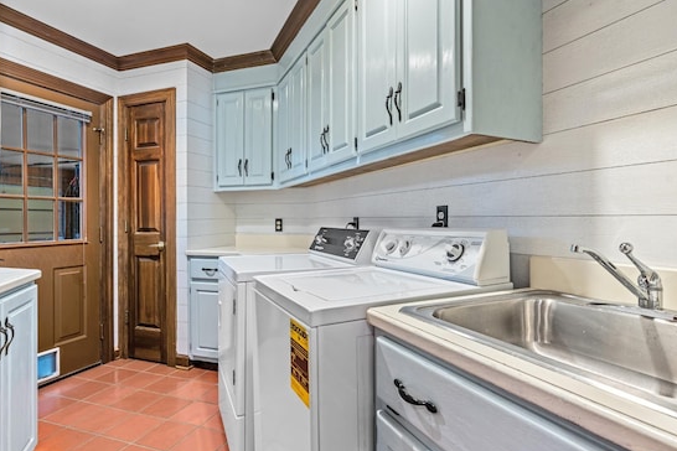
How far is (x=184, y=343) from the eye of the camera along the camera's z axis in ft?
9.79

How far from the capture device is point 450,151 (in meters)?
1.57

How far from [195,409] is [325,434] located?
5.58 feet

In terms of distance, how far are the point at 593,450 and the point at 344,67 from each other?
1754mm

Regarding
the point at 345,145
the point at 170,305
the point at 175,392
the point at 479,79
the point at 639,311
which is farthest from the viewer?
the point at 170,305

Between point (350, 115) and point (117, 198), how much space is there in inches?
89.9

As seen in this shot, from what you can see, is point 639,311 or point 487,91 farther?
point 487,91

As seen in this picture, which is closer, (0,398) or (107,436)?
(0,398)

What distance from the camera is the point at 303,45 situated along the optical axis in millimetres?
2439

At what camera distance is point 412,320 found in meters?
0.89

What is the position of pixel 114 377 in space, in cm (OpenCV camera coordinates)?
(-163, 111, 278)

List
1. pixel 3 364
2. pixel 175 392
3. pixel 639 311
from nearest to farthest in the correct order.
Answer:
pixel 639 311 → pixel 3 364 → pixel 175 392

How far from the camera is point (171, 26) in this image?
2693 millimetres

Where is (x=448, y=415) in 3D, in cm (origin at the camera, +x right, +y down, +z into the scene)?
(22, 38, 74)

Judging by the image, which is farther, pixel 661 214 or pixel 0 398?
pixel 0 398

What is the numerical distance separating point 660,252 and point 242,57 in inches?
120

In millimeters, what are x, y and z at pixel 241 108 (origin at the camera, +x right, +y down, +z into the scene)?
(-797, -959, 3169)

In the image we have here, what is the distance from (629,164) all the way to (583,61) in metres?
0.36

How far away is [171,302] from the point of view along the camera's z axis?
3011 millimetres

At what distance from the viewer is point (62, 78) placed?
279 cm

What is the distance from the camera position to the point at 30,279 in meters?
1.63

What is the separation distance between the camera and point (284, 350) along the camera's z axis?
1.13m

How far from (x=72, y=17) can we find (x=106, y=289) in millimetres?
1938
